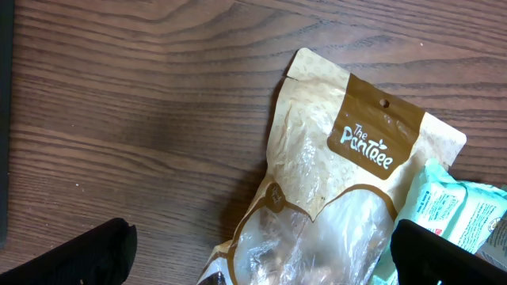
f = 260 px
> On which side of the tan Pantree snack bag at (354, 139) does the gripper appear in the picture, right or left?
Left.
> Identify the direction, left or right, in which the teal wipes pack at (458, 208) must move to be horizontally centred in the picture.
Left.
> If the gripper travels 6 cm the way it's pointing, do its fingertips stop short of the point level with the teal wipes pack at (458, 208)? Reply YES or NO.
YES.
